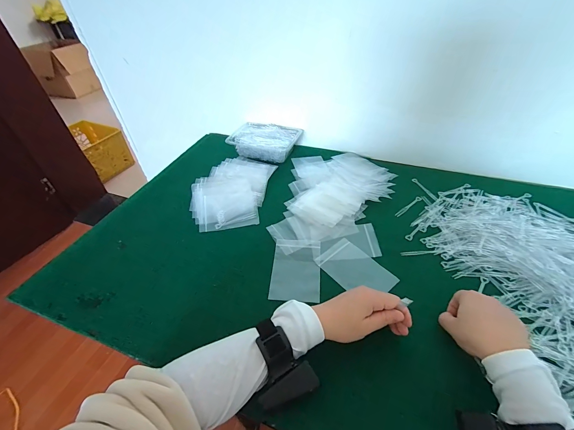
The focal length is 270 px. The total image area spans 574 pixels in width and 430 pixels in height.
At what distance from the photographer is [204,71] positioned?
37.20 inches

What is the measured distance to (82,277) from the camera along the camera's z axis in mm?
469

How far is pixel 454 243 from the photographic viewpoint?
492 mm

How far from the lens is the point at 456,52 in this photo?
2.409ft

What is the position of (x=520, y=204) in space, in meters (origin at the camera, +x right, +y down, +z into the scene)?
(0.472, -0.022, 0.555)

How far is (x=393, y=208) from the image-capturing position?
1.870ft

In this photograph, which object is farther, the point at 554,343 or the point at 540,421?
the point at 554,343

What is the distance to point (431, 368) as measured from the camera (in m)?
0.343

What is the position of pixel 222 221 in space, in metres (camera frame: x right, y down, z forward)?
(-0.130, 0.014, 0.561)

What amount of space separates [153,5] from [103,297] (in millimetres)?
801

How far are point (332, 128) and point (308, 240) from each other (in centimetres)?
62.0

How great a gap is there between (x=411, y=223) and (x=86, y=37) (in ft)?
3.241

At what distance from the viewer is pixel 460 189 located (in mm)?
605

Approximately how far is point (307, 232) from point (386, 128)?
573 mm

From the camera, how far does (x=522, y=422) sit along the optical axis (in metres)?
0.261

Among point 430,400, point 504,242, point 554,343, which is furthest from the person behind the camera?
point 504,242

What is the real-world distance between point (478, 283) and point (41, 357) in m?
1.492

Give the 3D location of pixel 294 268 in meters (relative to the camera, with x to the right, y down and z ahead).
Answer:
(0.013, 0.093, 0.474)

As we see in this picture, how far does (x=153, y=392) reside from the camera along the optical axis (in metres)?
0.275

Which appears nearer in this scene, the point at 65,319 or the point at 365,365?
the point at 365,365

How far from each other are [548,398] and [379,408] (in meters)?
0.171

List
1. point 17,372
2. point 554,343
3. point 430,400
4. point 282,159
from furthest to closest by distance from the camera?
point 17,372 > point 282,159 > point 554,343 > point 430,400
